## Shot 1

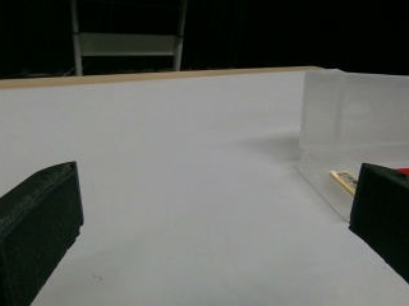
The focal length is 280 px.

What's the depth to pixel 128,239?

Roughly 17.4 cm.

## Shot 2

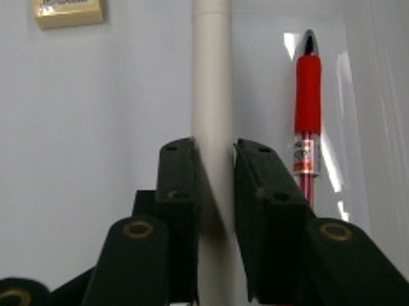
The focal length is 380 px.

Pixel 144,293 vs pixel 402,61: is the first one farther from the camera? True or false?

False

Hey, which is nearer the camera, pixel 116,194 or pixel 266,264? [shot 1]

Going with pixel 266,264.

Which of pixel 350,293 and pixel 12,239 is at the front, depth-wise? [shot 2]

It looks like pixel 350,293 is nearer.

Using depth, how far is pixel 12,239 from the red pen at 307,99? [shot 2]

Somewhere around 14.5 cm.

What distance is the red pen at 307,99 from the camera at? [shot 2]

The camera is 17.5 cm from the red pen at 307,99.

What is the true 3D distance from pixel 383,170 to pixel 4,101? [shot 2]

roughly 18.3 cm

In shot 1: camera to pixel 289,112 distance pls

About 38.9 cm from the camera.

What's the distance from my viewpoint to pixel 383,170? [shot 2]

About 18.2 cm.

